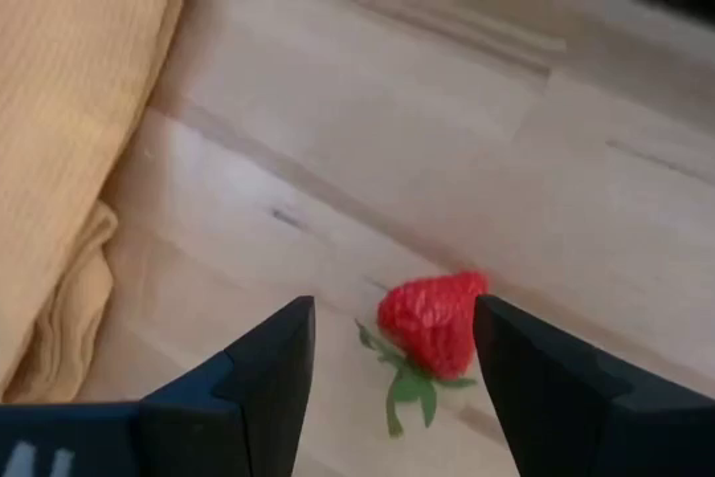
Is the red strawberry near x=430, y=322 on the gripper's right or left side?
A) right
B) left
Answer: A
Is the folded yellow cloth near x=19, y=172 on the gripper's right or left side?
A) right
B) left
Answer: B
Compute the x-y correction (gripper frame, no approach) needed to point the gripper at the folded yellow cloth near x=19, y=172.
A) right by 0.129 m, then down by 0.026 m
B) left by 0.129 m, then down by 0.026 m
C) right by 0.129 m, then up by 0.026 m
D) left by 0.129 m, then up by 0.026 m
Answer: D
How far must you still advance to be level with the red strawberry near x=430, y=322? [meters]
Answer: 0.014 m.
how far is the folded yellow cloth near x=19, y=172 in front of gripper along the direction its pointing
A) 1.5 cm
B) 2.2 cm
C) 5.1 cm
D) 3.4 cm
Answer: C
